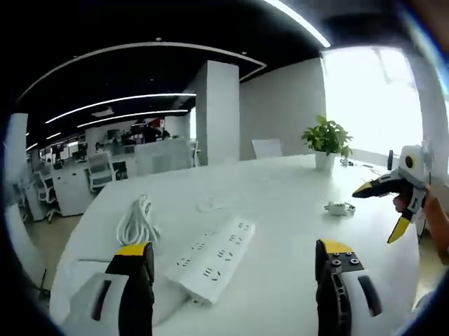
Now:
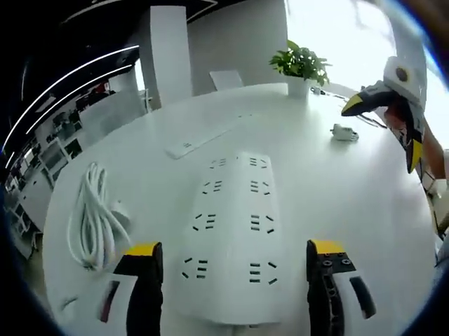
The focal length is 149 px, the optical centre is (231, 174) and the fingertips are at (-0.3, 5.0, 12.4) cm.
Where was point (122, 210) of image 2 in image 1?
[158, 228]
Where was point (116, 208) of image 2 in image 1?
[155, 227]
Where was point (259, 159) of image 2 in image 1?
[245, 224]
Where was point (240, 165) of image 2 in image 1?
[230, 226]
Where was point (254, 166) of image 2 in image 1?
[239, 228]
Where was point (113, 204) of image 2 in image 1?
[153, 225]
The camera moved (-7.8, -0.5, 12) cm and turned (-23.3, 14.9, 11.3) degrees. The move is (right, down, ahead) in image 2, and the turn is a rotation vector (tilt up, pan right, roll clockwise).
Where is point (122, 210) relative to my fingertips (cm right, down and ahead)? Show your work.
Match in image 1: (158, 228)
Lens distortion: too large to triangulate
Depth by eye ≈ 15.0 cm
Right of the camera ≈ -14.0 cm
Down from the camera ≈ 4.6 cm
From the fingertips = (right, down, depth) - fingertips = (-14.0, 4.6, 15.0) - (-0.3, 5.0, 12.4) = (-13.7, -0.4, 2.6) cm
If I closed now, would that point be between the fingertips? no
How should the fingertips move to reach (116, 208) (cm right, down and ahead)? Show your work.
Match in image 1: (155, 227)
Lens distortion: too large to triangulate
Depth by eye ≈ 14.2 cm
Right of the camera ≈ -14.3 cm
Down from the camera ≈ 4.2 cm
From the fingertips = (right, down, depth) - fingertips = (-14.3, 4.2, 14.2) - (-0.3, 5.0, 12.4) = (-14.0, -0.8, 1.8) cm
If I closed now, would that point be between the fingertips? no
